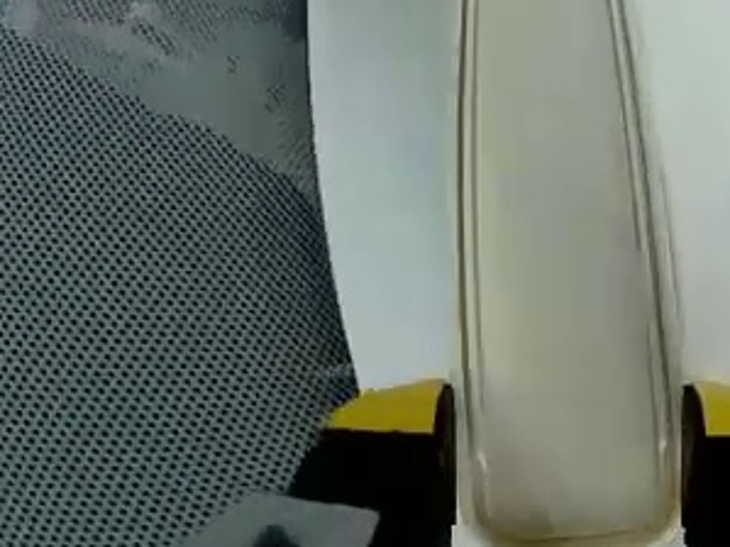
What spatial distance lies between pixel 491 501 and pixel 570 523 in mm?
20

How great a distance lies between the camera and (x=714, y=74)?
0.113 meters

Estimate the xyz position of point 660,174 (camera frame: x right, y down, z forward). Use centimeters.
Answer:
(8.1, -2.6, 12.4)

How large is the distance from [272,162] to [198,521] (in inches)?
6.27

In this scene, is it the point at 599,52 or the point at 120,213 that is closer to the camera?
the point at 599,52

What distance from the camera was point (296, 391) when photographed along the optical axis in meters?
0.211

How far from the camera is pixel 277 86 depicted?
25.0 cm

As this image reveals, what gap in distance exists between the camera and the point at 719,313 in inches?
4.41

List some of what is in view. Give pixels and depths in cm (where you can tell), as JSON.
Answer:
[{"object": "chair", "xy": [67, 223]}, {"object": "lid", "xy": [562, 174], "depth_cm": 12.4}]

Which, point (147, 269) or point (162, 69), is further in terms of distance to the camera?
point (162, 69)

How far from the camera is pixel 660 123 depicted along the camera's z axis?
124 millimetres

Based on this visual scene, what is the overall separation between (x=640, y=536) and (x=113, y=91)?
0.808 ft

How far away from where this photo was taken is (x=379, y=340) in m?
0.191

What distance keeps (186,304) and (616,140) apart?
0.167 m

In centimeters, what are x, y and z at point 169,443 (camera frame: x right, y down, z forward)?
(-7.9, 6.6, 18.2)

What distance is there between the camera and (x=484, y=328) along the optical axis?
0.417ft

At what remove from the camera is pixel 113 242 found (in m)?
0.191

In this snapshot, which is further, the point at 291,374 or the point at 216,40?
the point at 216,40
